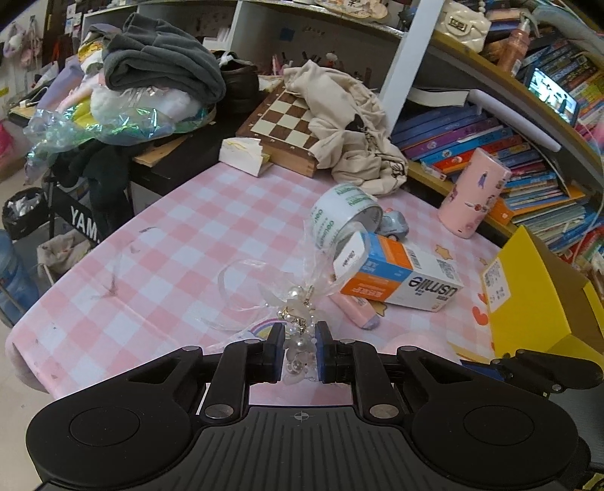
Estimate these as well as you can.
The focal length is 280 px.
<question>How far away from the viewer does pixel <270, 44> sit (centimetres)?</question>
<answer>Maybe 65.8 centimetres.</answer>
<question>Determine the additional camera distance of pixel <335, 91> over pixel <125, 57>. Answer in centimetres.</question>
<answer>It's 14.9 centimetres farther away.</answer>
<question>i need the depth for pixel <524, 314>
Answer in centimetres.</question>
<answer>27.3 centimetres or so.</answer>
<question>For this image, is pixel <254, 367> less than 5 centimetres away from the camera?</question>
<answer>no</answer>
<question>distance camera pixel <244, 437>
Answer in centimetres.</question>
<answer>Somewhere near 5.0 centimetres.</answer>
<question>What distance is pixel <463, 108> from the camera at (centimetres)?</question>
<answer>The camera is 47.4 centimetres from pixel <463, 108>.</answer>
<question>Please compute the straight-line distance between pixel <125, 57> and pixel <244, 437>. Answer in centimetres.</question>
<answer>That's roughly 43.5 centimetres.</answer>
